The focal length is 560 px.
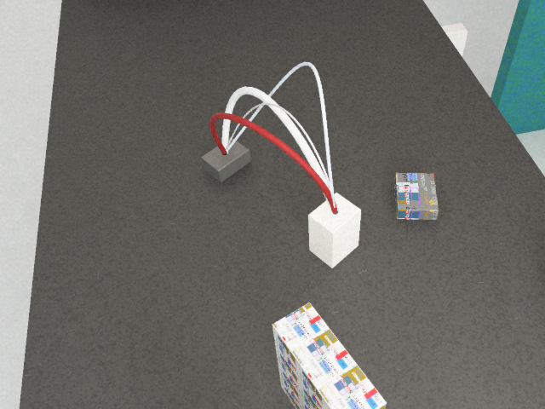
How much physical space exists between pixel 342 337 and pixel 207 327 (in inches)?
9.02

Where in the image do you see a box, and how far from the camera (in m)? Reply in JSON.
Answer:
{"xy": [415, 196], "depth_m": 1.070}

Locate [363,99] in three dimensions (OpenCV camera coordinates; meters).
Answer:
(0.211, -0.244, 1.303)

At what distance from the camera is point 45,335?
0.97 m

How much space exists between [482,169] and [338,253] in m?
0.38

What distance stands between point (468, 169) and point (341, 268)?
1.167 ft

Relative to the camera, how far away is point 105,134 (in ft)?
4.23

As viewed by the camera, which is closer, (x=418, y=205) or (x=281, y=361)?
(x=281, y=361)

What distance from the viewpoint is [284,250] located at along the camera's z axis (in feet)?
3.43

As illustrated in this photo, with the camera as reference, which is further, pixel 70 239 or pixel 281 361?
pixel 70 239

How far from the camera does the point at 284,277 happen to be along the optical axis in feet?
3.31

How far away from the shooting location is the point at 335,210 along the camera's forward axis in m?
0.94

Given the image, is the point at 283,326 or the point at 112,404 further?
the point at 112,404

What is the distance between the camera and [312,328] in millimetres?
712

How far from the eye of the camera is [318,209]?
964 millimetres

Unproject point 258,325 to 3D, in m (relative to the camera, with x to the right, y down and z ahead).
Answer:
(-0.024, 0.204, 0.952)

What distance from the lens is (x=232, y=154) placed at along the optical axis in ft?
3.82

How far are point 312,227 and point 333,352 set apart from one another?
0.32 meters
